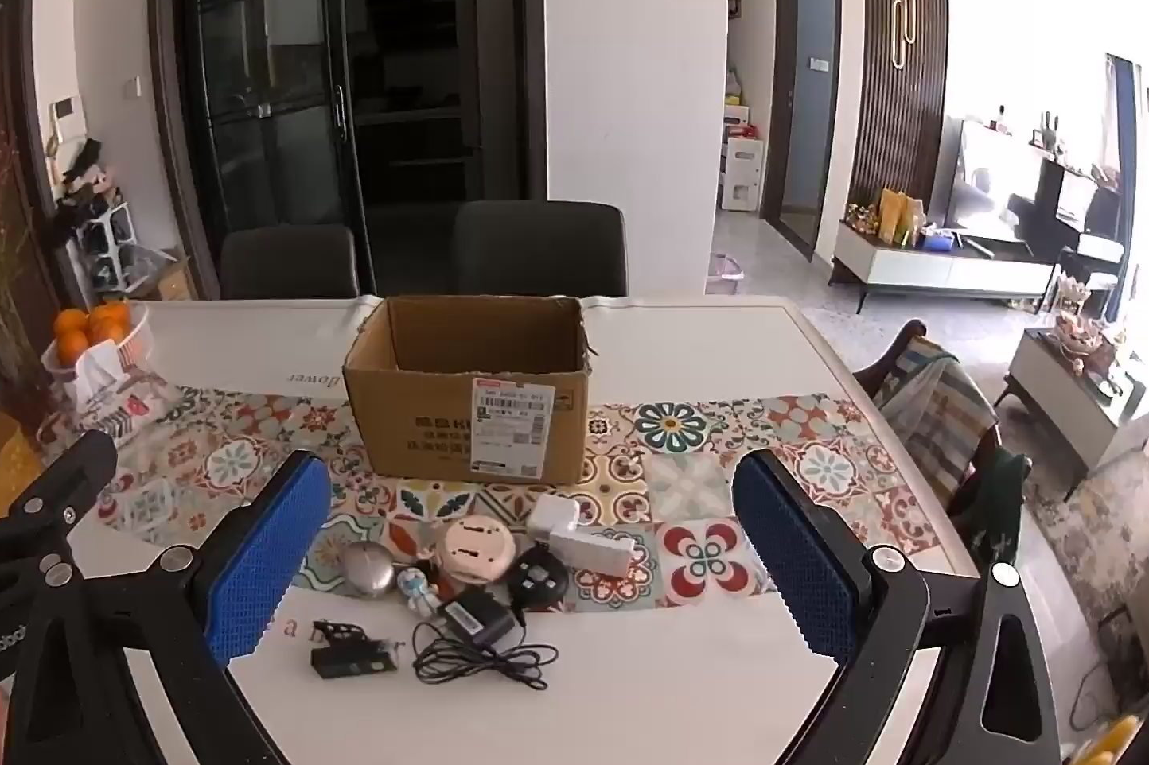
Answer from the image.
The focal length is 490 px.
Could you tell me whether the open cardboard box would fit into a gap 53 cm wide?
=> Yes
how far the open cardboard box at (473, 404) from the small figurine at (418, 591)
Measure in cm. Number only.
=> 18.3
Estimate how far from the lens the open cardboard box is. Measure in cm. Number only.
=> 45.3
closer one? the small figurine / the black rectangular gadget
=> black rectangular gadget
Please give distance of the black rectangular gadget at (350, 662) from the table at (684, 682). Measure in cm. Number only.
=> 27.2
